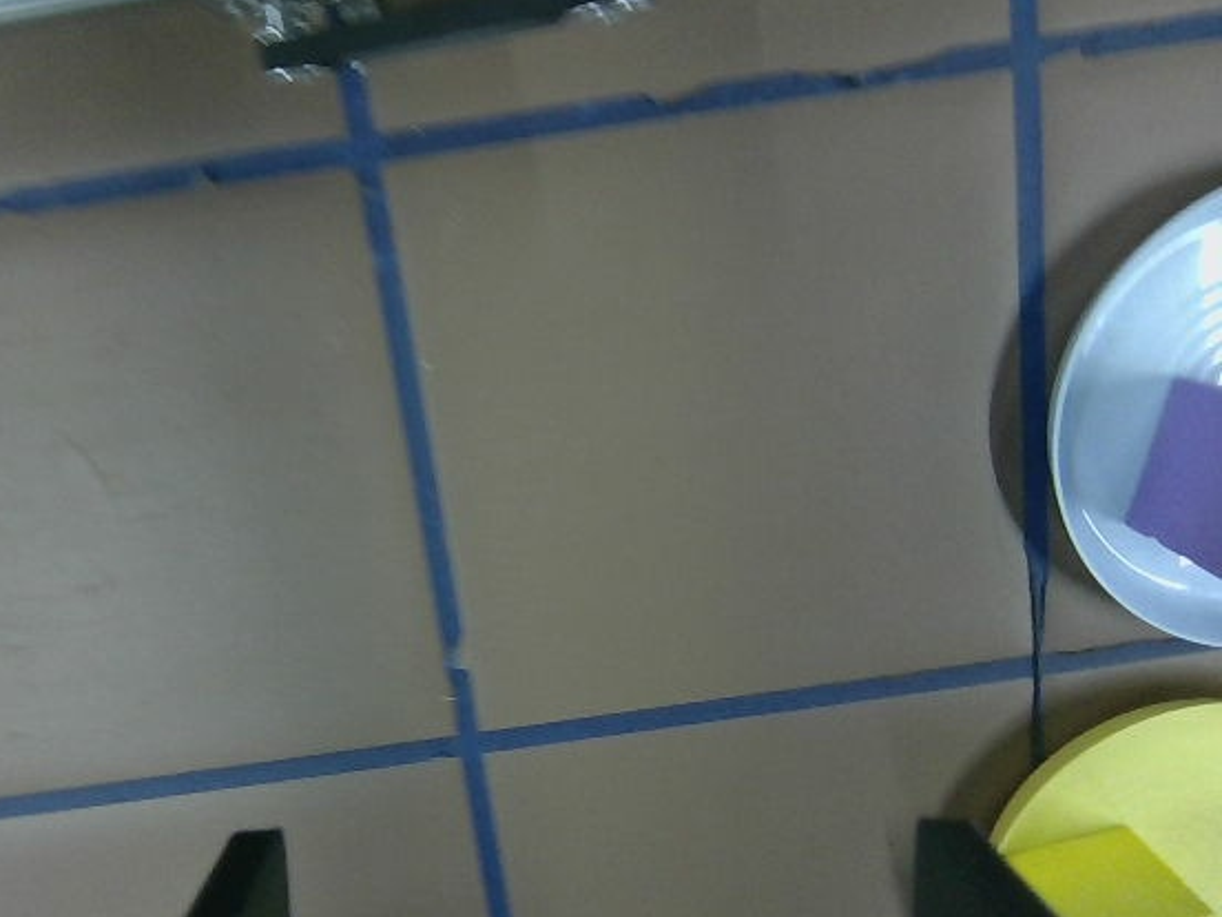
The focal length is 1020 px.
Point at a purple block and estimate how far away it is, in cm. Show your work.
Pixel: (1174, 508)
Edges: (1174, 382), (1174, 550)
Size in the image = 550 - 382 = 168 px
Real size: about 6.6 cm
Distance = focal length * real size / size in the image = 1020 * 6.6 / 168 = 40.1 cm
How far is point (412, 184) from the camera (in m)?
0.38
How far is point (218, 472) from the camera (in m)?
0.40
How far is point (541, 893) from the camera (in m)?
0.46
